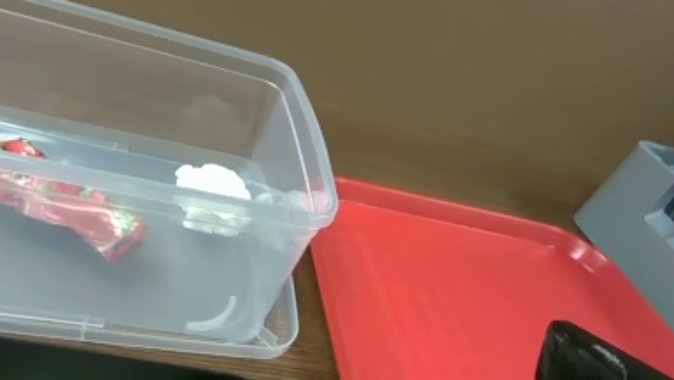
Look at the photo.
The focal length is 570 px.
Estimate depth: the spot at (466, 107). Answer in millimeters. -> 679 mm
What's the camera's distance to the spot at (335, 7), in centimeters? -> 57.8 cm
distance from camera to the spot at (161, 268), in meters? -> 0.260 m
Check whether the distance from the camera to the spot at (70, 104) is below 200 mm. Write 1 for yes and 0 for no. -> 0
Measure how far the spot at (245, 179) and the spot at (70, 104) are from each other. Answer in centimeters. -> 13.5 cm
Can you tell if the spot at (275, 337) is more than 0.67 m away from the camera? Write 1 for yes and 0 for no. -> 0
